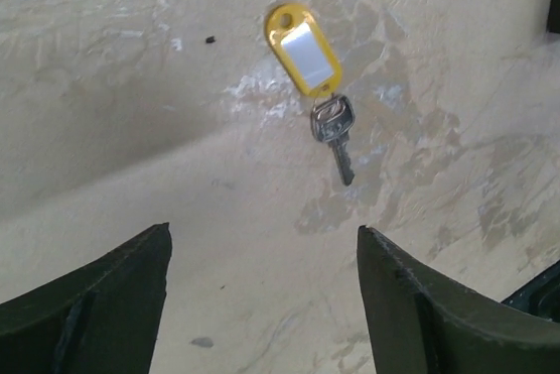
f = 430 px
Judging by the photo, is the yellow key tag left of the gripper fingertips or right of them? right
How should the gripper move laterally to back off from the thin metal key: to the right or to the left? left
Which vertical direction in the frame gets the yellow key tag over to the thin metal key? down
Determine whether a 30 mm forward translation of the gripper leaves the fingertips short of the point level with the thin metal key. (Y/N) Y
